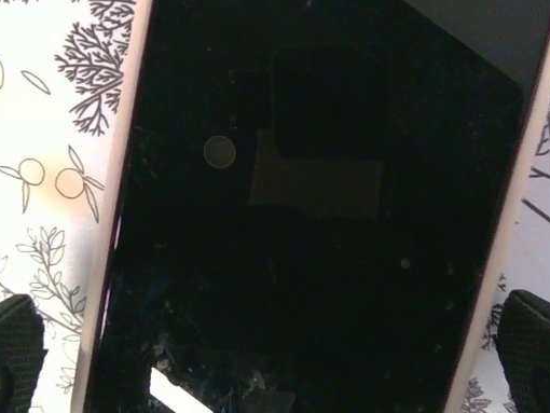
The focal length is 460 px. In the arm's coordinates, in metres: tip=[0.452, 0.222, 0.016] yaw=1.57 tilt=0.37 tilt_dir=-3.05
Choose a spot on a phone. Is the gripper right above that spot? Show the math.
Phone: at (321, 156)
Spot straight below the gripper: (274, 323)
Gap right in the image ~ 0.009 m
Gap up in the image ~ 0.034 m
Image right, in the arm's axes = (cos(yaw), sin(yaw)) = (cos(1.57), sin(1.57)) = (0.001, 1.000)
Image up, in the arm's axes = (-sin(yaw), cos(yaw)) = (-1.000, 0.001)
Move = gap right * image right + gap up * image up = 0.009 * (0.001, 1.000) + 0.034 * (-1.000, 0.001) = (-0.034, 0.009) m
New position = tip + move = (0.452, 0.222) + (-0.034, 0.009) = (0.418, 0.231) m
Length of the move = sqrt((-0.034)**2 + 0.009**2) = 0.035 m
Lined up (within 0.02 m)? 0.035 >= 0.02, so no
